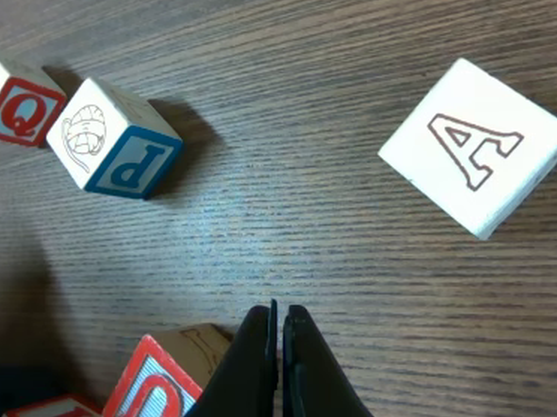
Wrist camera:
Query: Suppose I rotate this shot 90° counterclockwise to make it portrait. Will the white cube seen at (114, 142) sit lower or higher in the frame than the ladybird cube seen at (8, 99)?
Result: Higher.
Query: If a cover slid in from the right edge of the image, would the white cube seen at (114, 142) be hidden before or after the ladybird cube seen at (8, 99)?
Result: Before.
